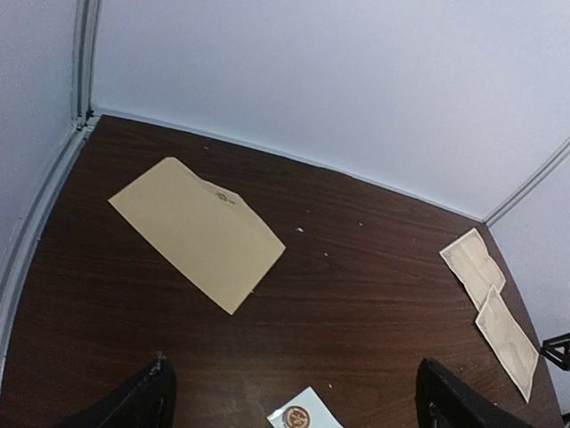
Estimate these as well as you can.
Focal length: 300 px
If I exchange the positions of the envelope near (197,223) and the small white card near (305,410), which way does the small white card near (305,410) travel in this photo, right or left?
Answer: left
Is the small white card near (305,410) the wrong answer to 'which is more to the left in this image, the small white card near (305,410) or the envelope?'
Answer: yes
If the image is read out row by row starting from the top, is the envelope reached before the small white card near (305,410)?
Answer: yes
